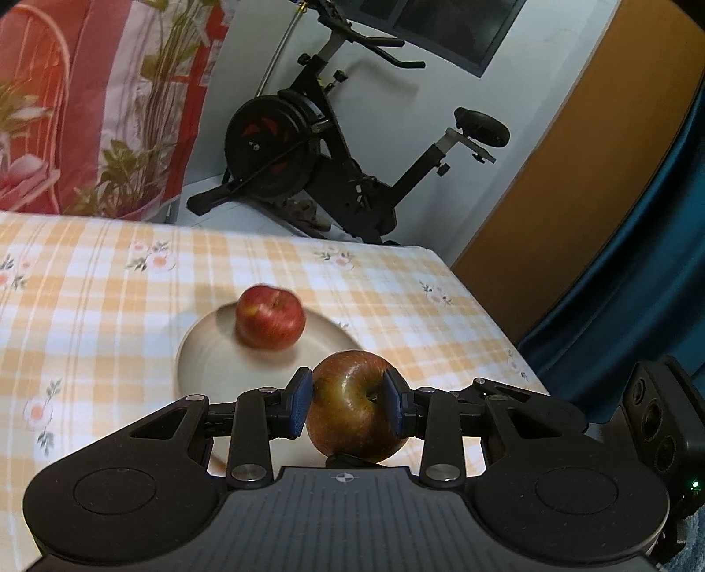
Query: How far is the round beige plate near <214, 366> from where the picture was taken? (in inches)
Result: 11.2 inches
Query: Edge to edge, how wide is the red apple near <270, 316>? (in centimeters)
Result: 6.6 centimeters
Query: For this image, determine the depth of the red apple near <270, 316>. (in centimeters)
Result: 29.0 centimeters
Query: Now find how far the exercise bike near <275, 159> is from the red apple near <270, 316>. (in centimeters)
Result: 115.9 centimeters
